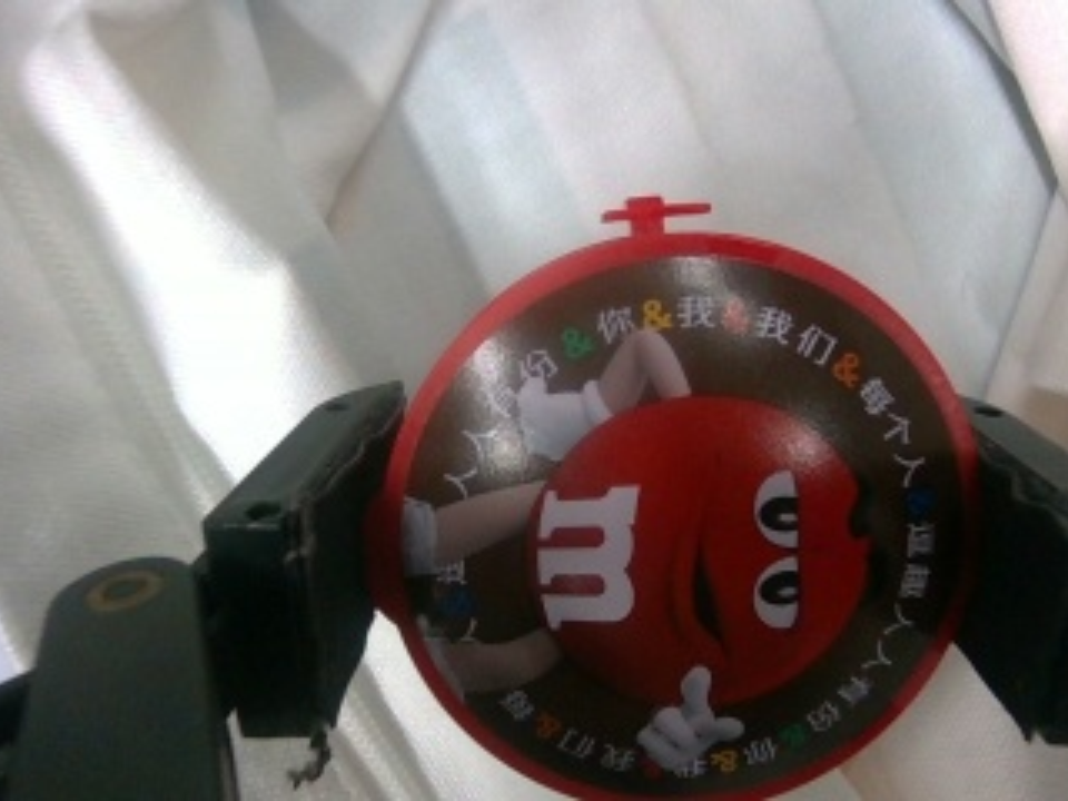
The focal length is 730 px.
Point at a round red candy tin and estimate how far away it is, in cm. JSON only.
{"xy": [675, 552], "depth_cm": 7.9}
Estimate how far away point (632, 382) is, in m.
0.076
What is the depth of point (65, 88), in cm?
9.7
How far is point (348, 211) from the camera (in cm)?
16.0
